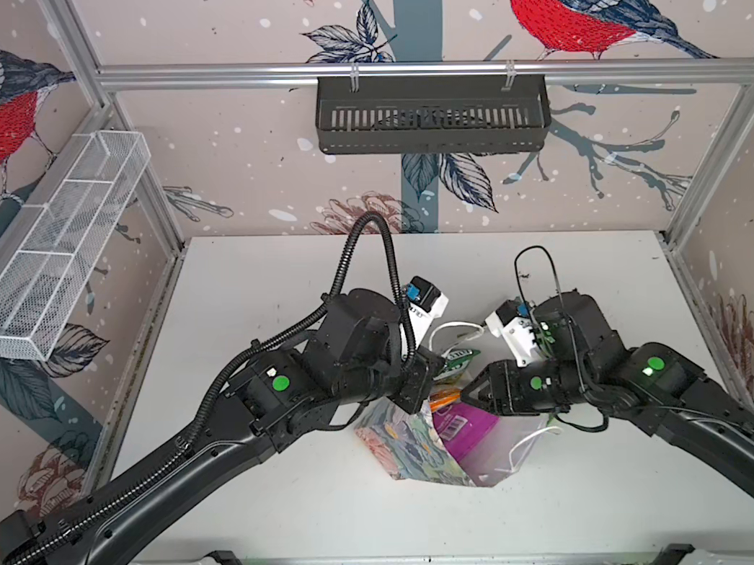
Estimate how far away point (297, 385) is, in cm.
47.9
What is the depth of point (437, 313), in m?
0.612
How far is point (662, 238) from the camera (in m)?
1.259
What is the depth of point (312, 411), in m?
0.478
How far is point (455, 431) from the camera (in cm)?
78.8
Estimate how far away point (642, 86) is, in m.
0.995
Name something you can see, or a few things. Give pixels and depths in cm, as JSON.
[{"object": "black wire basket", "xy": [367, 119], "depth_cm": 95.2}]
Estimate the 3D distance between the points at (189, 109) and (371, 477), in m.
0.767
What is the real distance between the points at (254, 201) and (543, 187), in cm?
65.3
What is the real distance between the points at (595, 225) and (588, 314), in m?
0.753
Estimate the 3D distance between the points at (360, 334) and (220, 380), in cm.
13.5
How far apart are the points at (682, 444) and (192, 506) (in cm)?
45.1
